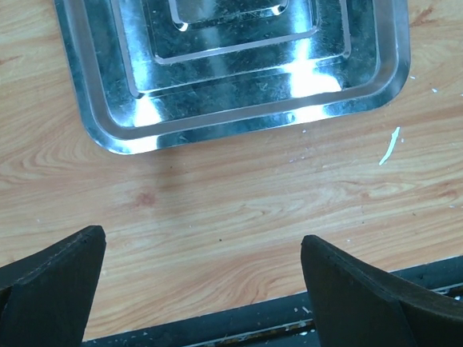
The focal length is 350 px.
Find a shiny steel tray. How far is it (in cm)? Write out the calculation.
Position in the image: (196, 71)
Endpoints: (72, 77), (406, 77)
Size in pixels = 406 - 72 = 334 px
Physical size: about 25.9 cm
Depth = focal length * physical size / size in pixels = 350 * 25.9 / 334 = 27.1 cm
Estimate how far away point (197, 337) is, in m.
0.326
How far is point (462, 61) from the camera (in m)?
0.272
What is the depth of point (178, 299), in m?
0.309
